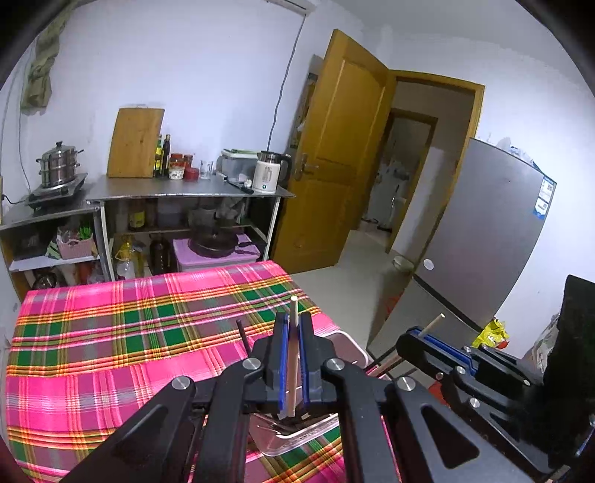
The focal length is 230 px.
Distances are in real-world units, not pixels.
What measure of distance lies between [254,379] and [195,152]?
1.58m

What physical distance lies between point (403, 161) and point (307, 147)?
2.71 metres

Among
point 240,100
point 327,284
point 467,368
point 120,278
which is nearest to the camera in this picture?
point 467,368

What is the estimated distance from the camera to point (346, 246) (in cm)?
283.8

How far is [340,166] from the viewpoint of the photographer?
162.0 cm

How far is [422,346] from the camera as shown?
0.12m

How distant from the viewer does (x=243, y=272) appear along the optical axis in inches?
24.12

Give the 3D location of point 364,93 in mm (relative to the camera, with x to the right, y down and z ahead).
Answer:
(527, -1257, 1331)

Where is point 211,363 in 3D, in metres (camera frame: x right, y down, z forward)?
(-0.144, 0.179, 0.348)

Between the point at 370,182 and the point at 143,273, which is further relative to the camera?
the point at 370,182

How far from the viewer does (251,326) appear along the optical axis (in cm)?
45.2

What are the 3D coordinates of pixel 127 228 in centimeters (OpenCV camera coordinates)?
(-105.2, -20.0, 114.5)

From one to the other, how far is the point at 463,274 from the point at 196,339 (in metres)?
1.08

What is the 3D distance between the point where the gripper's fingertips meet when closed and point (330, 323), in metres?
0.41

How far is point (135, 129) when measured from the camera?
0.94m

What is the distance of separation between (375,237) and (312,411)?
12.083 ft

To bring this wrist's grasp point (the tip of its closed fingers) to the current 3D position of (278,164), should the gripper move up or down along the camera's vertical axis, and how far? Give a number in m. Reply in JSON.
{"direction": "up", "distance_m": 0.581}

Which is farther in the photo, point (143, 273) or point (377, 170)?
point (377, 170)

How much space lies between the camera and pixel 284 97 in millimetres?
1400

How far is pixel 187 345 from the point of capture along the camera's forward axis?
36.3 cm

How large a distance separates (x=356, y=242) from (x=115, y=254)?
2.76 m

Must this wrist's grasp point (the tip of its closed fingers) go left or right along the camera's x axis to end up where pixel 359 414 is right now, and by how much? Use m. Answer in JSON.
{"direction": "right", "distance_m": 0.019}

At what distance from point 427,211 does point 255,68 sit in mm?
2488

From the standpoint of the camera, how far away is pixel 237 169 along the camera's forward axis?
4.413 ft

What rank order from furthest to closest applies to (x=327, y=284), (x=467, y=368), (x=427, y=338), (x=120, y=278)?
(x=327, y=284) > (x=120, y=278) > (x=427, y=338) > (x=467, y=368)

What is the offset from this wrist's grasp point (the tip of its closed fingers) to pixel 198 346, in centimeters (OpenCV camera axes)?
(-17.5, 12.2, 23.9)

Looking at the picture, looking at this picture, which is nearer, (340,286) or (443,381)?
(443,381)
